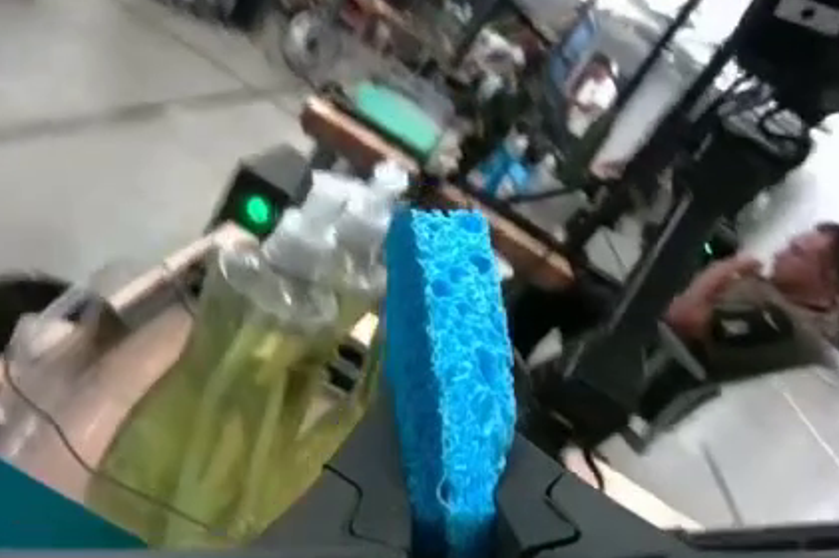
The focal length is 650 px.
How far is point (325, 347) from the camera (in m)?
0.30
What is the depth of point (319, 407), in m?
0.34
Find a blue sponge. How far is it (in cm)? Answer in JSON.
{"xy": [447, 357], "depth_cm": 8.4}
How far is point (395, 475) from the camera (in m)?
0.07
